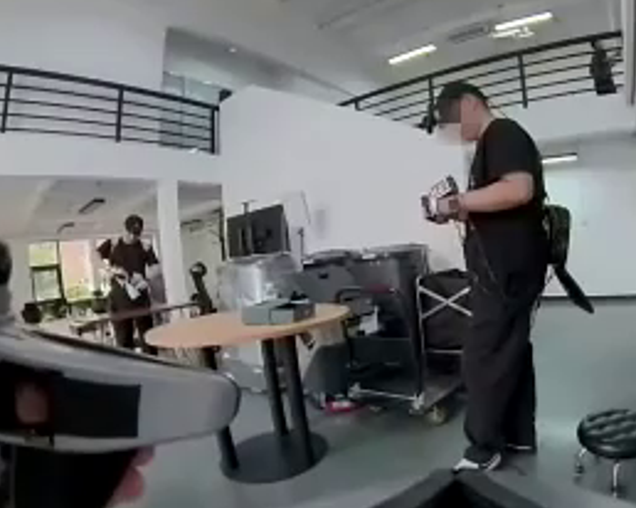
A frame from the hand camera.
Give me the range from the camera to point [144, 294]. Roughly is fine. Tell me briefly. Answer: Somewhere near 3.6 metres.
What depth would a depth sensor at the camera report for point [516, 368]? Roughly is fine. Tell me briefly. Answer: It's roughly 1.3 metres from the lens.
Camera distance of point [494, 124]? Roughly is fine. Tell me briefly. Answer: I'd estimate 1.3 metres.
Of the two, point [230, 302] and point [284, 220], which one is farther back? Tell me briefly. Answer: Point [284, 220].
